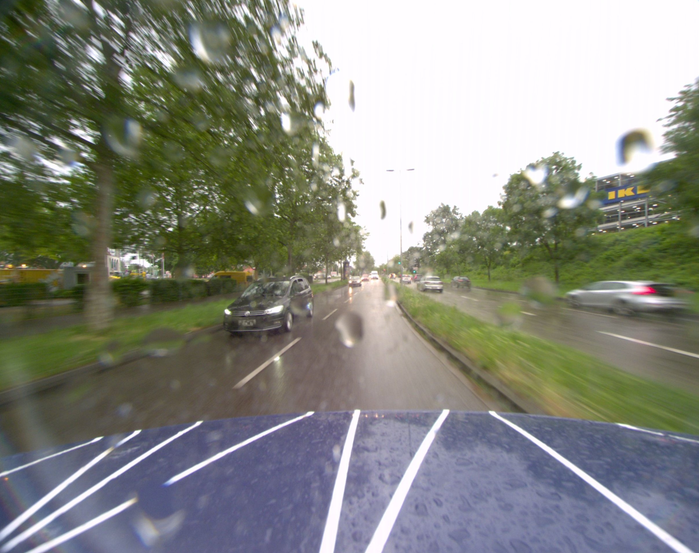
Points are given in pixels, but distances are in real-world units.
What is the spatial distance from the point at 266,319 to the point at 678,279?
25.6 metres

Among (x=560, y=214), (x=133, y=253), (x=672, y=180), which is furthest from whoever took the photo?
(x=560, y=214)

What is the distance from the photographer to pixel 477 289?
96.6 ft

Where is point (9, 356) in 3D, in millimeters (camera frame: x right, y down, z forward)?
(-7528, 1766, 6069)

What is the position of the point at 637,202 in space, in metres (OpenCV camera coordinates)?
(76.33, -19.56, 67.37)

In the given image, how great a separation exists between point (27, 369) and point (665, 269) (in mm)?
32712

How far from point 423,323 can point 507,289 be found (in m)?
22.2

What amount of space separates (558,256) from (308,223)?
21.1m

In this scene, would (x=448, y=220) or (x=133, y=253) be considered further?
(x=448, y=220)

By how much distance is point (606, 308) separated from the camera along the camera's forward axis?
10781mm

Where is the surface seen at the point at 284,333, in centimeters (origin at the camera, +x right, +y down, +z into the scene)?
(-179, 158, 740)

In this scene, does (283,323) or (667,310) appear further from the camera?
(667,310)

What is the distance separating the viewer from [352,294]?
22754 mm

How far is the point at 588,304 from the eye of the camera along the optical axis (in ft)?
38.2

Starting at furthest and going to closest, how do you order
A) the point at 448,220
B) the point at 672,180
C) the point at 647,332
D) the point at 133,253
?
the point at 448,220
the point at 133,253
the point at 672,180
the point at 647,332

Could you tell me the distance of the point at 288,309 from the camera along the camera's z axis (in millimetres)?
7663

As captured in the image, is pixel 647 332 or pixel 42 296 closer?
pixel 647 332

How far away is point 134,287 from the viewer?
1601cm

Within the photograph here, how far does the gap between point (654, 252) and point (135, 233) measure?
4254cm

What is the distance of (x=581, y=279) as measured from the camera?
25456 millimetres

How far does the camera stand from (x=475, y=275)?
181ft

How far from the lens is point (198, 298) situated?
21289mm

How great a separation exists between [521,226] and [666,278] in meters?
10.2
